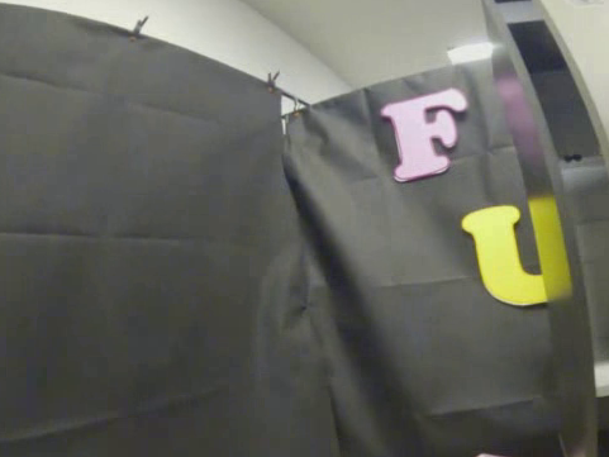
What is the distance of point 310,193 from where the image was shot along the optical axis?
1344mm

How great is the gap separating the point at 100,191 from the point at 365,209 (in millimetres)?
778

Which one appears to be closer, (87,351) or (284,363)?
(87,351)

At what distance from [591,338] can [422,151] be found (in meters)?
0.981

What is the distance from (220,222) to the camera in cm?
109.0

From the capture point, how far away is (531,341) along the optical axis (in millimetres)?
906

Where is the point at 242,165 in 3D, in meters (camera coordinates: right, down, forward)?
(-0.196, -0.224, 1.237)

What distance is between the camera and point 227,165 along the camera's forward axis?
1.181 m

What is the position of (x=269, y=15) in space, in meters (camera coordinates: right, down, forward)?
(-0.329, -1.690, 2.478)

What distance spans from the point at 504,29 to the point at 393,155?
0.813m

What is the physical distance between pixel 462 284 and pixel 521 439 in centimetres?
53.3

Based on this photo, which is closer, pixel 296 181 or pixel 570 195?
pixel 570 195

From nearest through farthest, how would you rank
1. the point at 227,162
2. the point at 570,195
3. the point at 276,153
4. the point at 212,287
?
the point at 570,195 → the point at 212,287 → the point at 227,162 → the point at 276,153

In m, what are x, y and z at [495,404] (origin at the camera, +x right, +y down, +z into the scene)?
(0.501, 0.530, 0.897)

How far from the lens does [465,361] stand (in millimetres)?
974

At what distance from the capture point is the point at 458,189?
1.145m

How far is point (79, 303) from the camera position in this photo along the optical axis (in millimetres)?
715

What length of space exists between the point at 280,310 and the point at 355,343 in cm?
24.6

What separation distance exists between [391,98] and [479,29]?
1881 mm

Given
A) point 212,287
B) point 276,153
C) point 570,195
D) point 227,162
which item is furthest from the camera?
point 276,153

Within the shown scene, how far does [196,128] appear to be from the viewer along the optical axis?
1.128 m

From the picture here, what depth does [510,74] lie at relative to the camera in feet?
1.612

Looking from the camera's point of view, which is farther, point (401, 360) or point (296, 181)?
point (296, 181)
